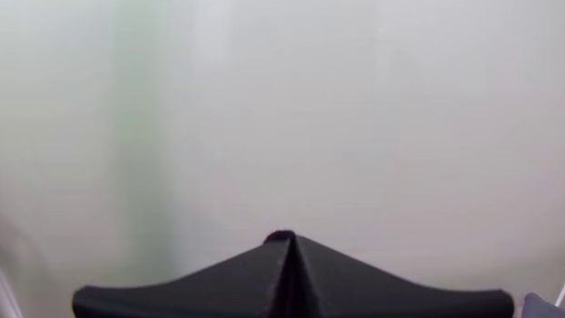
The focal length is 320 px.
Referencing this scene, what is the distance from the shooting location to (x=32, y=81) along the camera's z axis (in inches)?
17.10

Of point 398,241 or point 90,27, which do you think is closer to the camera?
point 90,27

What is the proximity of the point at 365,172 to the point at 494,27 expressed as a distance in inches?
16.50

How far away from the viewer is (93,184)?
508mm

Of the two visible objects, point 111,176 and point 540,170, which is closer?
point 111,176

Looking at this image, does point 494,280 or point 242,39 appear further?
point 494,280

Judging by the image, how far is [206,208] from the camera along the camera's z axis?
1.813ft

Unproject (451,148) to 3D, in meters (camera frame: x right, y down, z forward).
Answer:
(0.342, -0.023, 0.575)

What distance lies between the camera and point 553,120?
587 millimetres

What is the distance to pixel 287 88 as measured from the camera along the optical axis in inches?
20.11

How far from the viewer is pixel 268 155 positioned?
21.27 inches

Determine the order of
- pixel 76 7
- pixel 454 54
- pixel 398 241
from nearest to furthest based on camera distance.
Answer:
1. pixel 76 7
2. pixel 454 54
3. pixel 398 241

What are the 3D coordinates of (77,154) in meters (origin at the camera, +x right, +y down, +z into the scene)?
(-0.373, -0.009, 0.488)

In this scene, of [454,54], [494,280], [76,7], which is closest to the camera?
[76,7]

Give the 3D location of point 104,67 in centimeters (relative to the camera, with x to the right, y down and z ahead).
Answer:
(-29.9, -15.4, 45.6)

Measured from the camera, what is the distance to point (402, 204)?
596 millimetres

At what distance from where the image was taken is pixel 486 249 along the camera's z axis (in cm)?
66.0

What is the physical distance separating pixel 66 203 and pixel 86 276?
0.173m

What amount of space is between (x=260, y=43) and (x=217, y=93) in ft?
0.347

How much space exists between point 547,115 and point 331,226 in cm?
61.7

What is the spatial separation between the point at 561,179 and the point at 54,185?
1.250 metres

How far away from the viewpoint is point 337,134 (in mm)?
544

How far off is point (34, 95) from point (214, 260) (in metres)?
0.475
